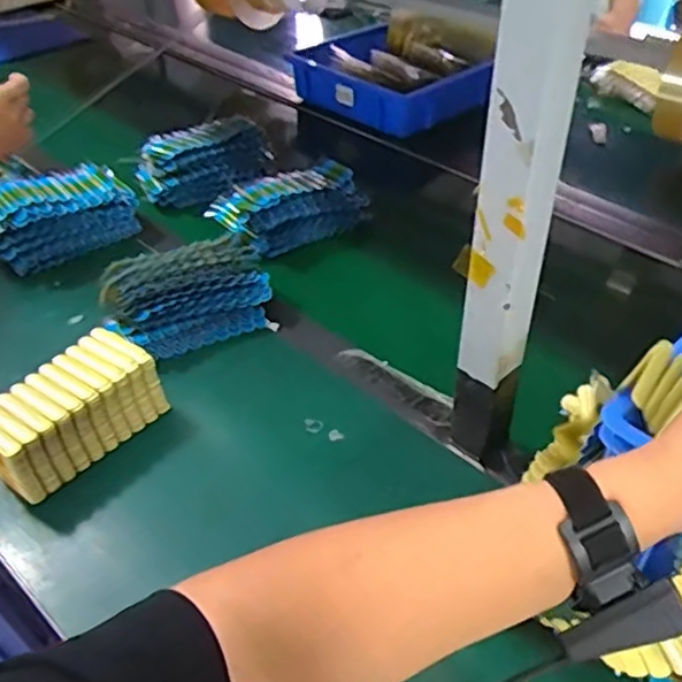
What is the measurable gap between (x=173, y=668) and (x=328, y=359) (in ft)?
1.566

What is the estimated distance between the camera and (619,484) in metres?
0.383

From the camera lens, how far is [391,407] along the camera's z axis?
73.7 centimetres

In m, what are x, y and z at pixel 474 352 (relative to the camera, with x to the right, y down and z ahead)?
(0.111, 0.010, 0.599)

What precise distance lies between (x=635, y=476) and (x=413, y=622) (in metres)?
0.143

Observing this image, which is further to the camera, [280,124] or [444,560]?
[280,124]

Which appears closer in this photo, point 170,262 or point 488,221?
point 488,221

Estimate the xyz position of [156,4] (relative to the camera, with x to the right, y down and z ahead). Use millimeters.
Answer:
(-584, -1074, 2397)

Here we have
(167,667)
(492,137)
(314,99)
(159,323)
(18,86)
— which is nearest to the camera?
(167,667)

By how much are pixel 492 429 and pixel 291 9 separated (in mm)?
1085

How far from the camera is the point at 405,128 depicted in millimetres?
1190

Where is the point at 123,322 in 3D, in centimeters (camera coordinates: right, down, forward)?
(-23.5, -1.9, 80.3)

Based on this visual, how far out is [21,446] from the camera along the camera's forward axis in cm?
62.8

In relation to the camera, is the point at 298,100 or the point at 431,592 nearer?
the point at 431,592

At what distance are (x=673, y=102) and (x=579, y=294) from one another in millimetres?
333

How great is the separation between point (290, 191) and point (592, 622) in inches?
26.90

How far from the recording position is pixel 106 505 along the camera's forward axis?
66.9 centimetres

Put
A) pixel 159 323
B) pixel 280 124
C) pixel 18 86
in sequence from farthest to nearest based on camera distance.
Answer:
pixel 280 124 > pixel 18 86 > pixel 159 323

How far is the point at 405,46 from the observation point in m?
1.377

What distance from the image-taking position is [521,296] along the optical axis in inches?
22.06

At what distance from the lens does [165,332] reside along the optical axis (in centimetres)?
78.8

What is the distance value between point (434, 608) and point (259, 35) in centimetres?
136.6

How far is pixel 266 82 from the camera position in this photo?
4.851ft
